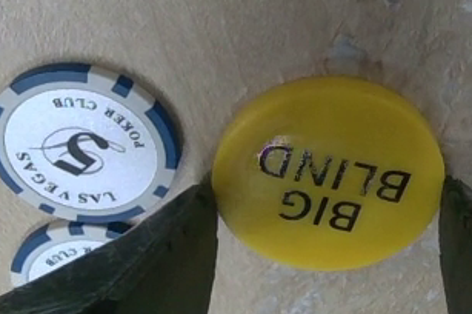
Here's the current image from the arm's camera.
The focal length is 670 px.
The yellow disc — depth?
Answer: approx. 5.4 in
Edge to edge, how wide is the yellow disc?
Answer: approx. 1.9 in
